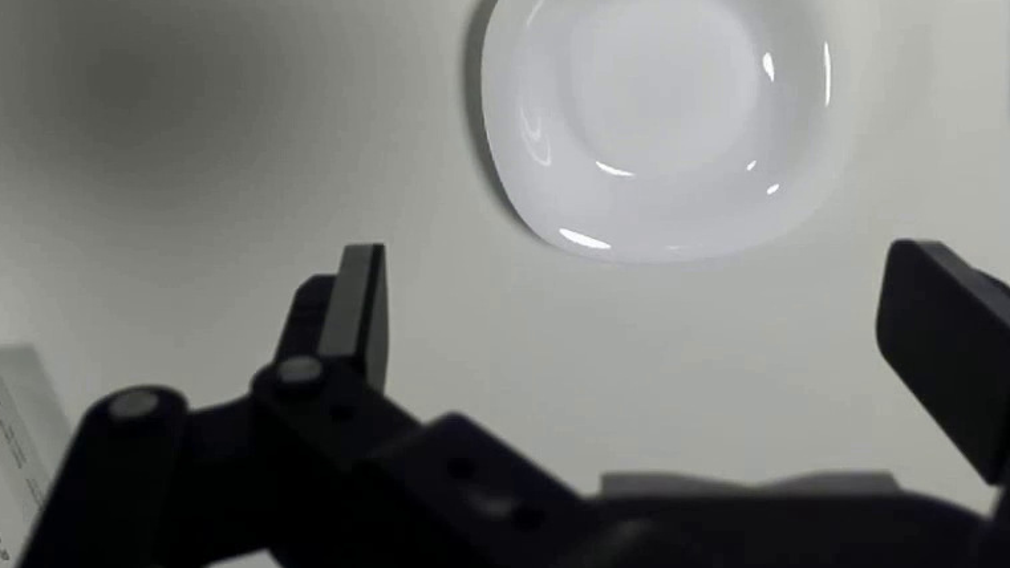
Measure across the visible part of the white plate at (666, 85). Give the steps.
Actual size ~ 21.3 cm
Opposite edges: (478, 115), (832, 66)
Size in pixels = sqrt((832 - 478)**2 + (115 - 66)**2) = 357 px
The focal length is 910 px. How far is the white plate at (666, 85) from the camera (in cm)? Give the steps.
Depth = focal length * actual size / size in pixels = 910 * 21.3 / 357 = 54.3 cm
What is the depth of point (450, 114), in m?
0.587
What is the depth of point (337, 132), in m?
0.600
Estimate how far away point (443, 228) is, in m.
0.622
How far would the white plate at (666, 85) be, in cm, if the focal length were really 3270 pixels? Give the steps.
Depth = focal length * actual size / size in pixels = 3270 * 21.3 / 357 = 195.1 cm
